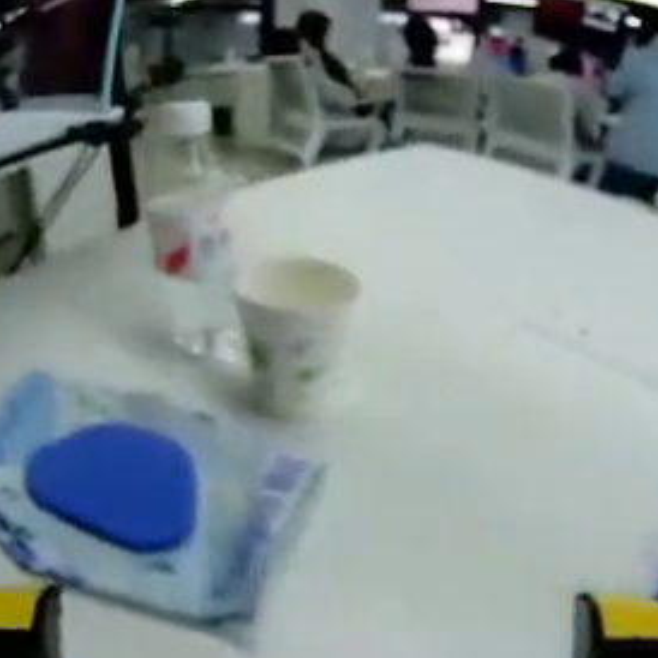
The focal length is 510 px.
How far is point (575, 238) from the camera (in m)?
0.59
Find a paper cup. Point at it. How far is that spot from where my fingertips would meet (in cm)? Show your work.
Where the fingertips would meet: at (349, 578), depth ≈ 12.8 cm
Paper cup: at (298, 332), depth ≈ 27.2 cm
Ahead = object depth - fingertip depth = 27.2 - 12.8 = 14.4 cm
Right of the fingertips ≈ -1.6 cm
Down from the fingertips ≈ -7.6 cm
Distance = √(ahead² + right² + down²) = √(14.4² + (-1.6)² + (-7.6)²) = 16.4 cm
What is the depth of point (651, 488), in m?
0.26
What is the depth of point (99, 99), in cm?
47.8
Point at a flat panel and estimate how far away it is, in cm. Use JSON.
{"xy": [87, 22], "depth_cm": 46.3}
